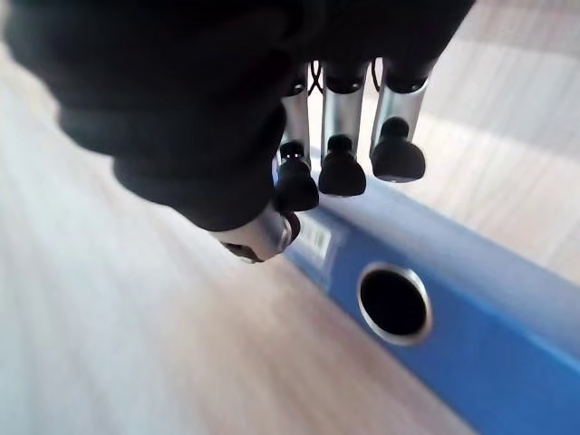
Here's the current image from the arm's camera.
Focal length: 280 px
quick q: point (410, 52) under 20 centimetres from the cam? Yes
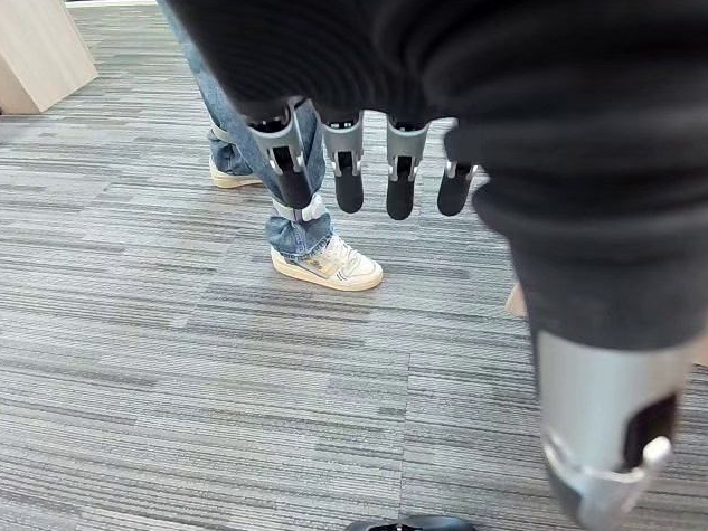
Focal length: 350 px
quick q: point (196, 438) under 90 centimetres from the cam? Yes
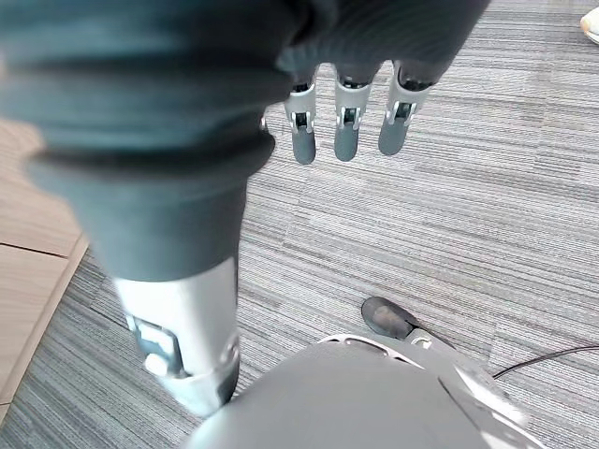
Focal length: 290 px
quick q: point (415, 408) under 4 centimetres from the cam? No
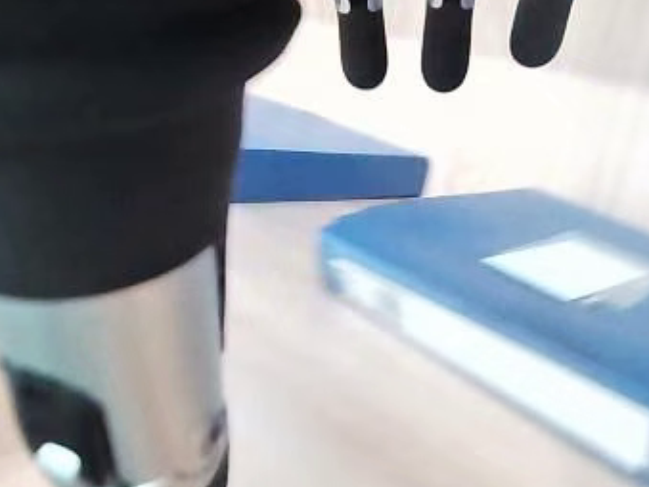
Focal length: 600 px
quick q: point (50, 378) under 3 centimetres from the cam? No
